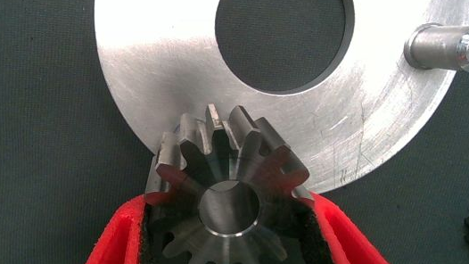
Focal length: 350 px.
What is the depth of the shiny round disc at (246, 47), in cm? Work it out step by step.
True span ≈ 10.7 cm
Edges: (98, 47), (402, 47)
Span in pixels = 402 - 98 = 304 px
Depth = focal length × true span / span in pixels = 350 × 10.7 / 304 = 12.3 cm
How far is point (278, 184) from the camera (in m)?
0.08
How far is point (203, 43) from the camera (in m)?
0.12
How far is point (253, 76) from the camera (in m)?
0.13
